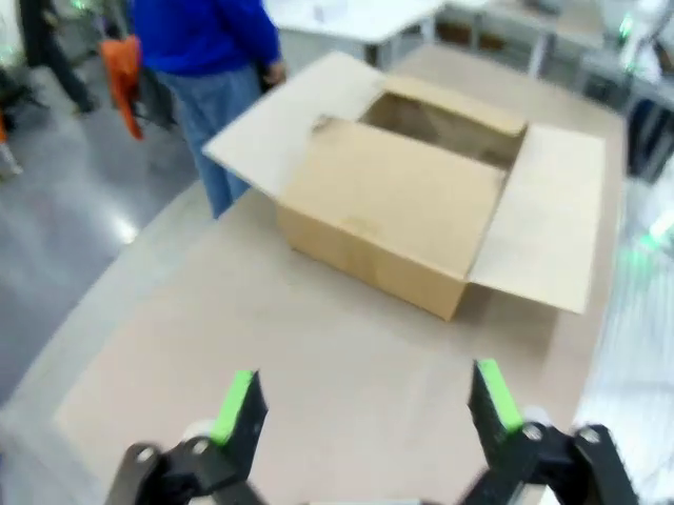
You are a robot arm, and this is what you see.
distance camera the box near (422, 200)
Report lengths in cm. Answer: 41
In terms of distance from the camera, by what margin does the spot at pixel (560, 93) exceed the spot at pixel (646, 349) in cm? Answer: 25
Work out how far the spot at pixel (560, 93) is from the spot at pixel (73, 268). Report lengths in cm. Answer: 221
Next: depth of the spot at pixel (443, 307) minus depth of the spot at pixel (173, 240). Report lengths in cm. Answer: -129
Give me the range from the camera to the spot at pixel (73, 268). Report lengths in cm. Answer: 169
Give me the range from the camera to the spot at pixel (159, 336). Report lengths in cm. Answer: 48
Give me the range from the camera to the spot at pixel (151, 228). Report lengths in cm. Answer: 179
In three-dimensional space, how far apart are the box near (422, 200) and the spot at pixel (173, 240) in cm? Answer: 160
